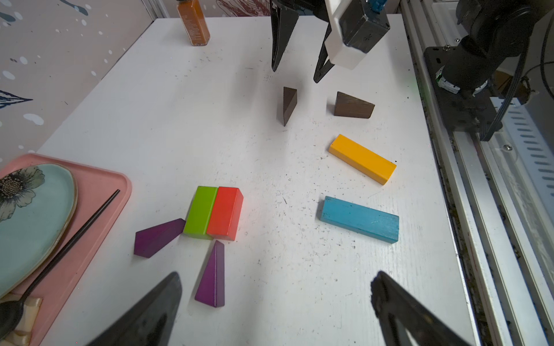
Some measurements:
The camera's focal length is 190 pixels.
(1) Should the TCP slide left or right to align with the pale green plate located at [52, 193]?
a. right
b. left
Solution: b
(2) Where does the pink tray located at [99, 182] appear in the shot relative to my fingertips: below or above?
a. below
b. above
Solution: b
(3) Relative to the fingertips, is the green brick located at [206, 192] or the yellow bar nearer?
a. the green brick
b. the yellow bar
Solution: a
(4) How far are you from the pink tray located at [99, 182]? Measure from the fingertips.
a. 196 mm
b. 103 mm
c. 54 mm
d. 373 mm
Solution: d
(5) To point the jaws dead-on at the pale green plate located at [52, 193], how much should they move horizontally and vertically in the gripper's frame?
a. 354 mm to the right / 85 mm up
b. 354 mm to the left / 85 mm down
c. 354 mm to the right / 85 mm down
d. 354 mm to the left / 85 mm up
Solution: b
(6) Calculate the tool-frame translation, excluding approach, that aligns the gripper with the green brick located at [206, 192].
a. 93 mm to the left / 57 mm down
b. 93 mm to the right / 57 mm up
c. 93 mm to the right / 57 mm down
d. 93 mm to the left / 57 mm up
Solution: a
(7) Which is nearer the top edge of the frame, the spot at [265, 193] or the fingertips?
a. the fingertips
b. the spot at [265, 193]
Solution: b
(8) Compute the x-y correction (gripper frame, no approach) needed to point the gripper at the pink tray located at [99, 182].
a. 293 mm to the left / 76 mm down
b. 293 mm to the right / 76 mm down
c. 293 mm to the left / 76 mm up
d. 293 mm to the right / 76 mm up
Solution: a
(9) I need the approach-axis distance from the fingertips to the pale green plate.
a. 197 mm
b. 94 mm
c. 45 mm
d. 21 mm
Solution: a
